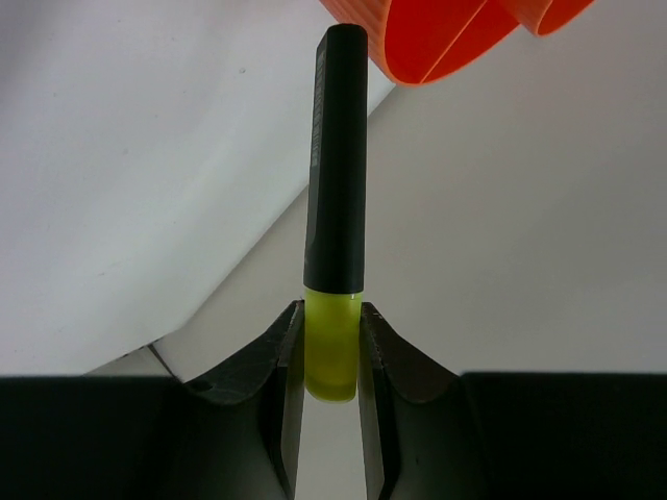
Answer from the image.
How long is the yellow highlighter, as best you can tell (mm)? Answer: 104
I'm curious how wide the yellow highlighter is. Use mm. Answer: 16
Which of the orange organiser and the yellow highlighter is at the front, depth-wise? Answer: yellow highlighter
